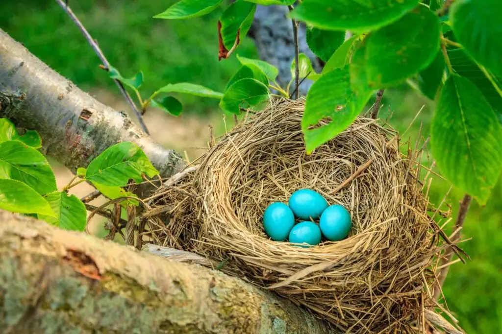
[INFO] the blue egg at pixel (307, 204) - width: 2.3 cm.
